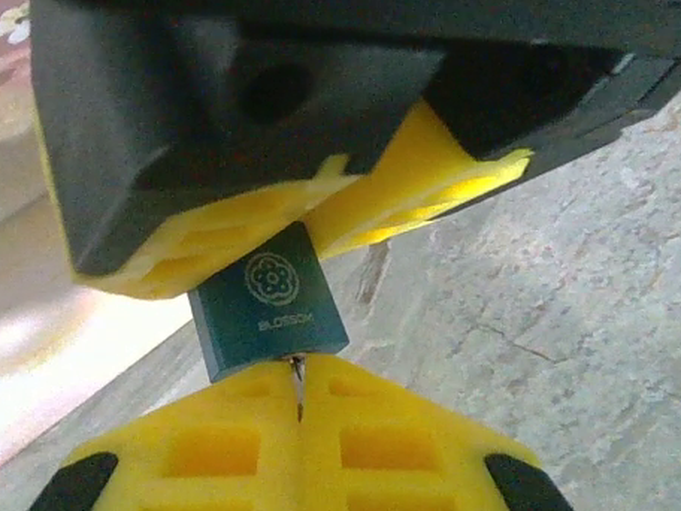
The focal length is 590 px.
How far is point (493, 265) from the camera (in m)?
0.15
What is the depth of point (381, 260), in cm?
15.7
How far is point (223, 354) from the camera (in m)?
0.09
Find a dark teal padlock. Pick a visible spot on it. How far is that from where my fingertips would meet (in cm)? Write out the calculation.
Where the fingertips would meet: at (300, 394), depth ≈ 9.3 cm
Dark teal padlock: at (263, 308), depth ≈ 9.0 cm
Forward = object depth - fingertip depth = 9.0 - 9.3 = -0.3 cm
Right of the fingertips ≈ -0.6 cm
Down from the fingertips ≈ -1.4 cm
Total distance = √(forward² + right² + down²) = √((-0.3)² + (-0.6)² + (-1.4)²) = 1.6 cm
